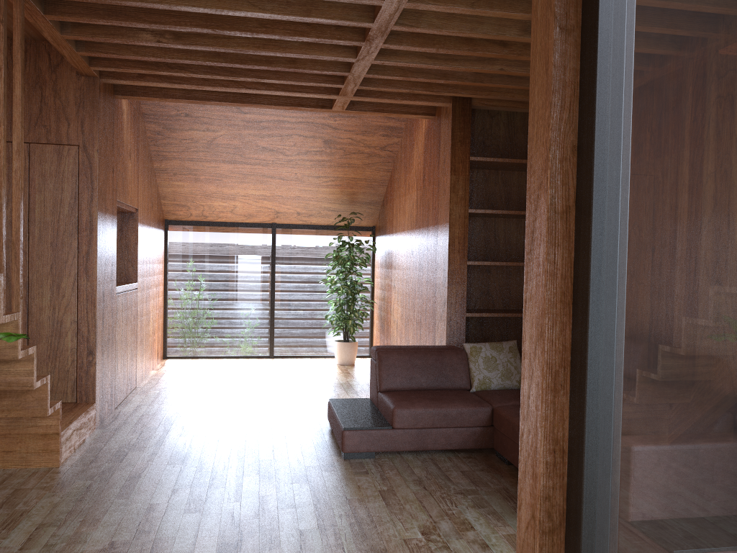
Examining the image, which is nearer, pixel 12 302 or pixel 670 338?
pixel 670 338

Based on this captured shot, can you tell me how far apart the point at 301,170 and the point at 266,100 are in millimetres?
1780

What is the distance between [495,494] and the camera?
3174 mm

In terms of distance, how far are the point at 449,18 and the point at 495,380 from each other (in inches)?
89.2

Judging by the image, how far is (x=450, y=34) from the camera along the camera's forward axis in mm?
3205

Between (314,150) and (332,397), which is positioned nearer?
(332,397)

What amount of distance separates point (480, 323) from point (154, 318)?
11.1ft

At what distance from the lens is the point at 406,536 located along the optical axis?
105 inches

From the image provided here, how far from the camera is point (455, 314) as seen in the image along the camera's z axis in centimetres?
464

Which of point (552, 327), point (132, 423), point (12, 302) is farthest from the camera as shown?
point (132, 423)

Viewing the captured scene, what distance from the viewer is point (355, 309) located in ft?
23.7

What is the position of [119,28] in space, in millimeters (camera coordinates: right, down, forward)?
(-1380, -1340, 3397)

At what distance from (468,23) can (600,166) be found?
2.31m

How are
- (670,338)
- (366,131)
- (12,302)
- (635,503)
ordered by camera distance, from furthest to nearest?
(366,131)
(12,302)
(635,503)
(670,338)

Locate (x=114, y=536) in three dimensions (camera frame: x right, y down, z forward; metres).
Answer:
(-1.08, 1.04, 2.61)

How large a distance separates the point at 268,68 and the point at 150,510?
2.54 metres

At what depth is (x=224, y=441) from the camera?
3993 mm

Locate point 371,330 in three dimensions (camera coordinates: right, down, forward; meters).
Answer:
(-0.09, 0.59, 7.57)

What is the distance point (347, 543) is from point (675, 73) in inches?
86.8

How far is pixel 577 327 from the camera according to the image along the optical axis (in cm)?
118

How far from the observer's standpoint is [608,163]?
1136 millimetres

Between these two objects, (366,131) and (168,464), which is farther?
(366,131)

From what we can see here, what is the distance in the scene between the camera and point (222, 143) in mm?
6100
